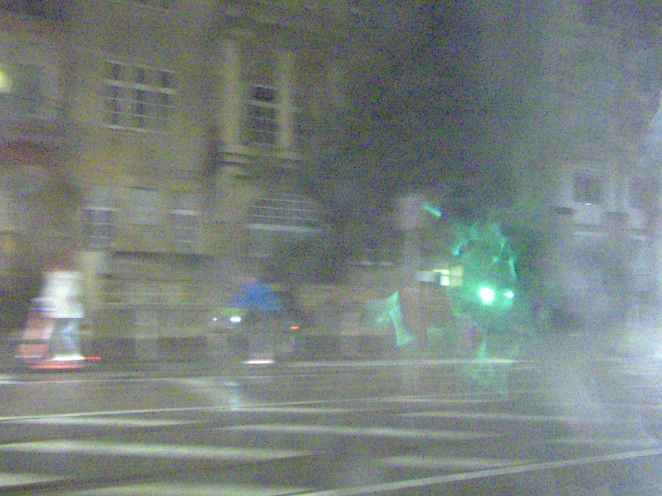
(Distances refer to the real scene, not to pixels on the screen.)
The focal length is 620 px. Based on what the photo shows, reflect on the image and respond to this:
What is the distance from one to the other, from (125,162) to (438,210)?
10.3 metres

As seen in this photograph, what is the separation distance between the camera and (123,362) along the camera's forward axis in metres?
11.0

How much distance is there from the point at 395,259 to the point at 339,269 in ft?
7.15

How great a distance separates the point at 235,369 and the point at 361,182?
8831 mm

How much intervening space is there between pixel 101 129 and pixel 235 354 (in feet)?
38.1

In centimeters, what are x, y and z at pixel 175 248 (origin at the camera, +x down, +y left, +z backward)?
(4, 541, -2122)

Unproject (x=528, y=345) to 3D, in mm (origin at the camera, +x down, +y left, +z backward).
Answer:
(2478, -5143, -16809)

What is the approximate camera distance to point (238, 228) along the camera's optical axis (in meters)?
17.6

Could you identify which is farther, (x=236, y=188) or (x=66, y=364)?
(x=236, y=188)

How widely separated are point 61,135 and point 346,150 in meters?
8.50

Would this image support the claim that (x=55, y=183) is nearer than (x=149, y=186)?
Yes

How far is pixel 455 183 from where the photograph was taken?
714 inches

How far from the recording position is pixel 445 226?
16990mm

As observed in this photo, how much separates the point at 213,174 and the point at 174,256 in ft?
10.0

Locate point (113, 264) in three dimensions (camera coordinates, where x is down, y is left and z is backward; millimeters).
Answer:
(454, 6497, -18074)

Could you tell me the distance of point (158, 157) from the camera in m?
20.8

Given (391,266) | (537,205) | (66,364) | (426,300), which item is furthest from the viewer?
(537,205)

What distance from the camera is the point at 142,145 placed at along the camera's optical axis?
20.5 m

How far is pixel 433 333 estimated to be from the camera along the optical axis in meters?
18.3

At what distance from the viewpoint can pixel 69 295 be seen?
34.5 feet

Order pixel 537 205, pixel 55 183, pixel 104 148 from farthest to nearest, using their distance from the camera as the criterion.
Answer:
pixel 537 205 → pixel 104 148 → pixel 55 183

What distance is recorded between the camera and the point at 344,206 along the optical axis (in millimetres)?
18998

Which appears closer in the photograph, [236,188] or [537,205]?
[236,188]
